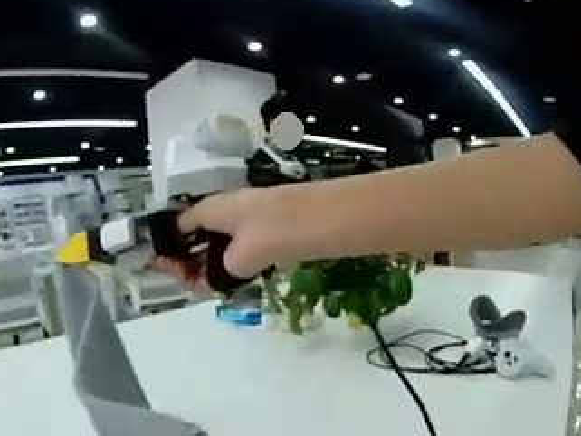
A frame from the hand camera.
additional distance the spot at pixel (181,111) beyond the spot at pixel (263,328) (m) ... 2.70
camera range to the spot at pixel (113,6) (m) ... 2.63
the spot at pixel (395,47) depth (m) ... 3.98
range the spot at pixel (268,40) to the spot at pixel (419,386) (m) ... 3.74
camera depth of the spot at pixel (380,35) (m) ... 3.72
more remote of the spot at pixel (419,386) and the spot at pixel (268,40) ... spot at pixel (268,40)
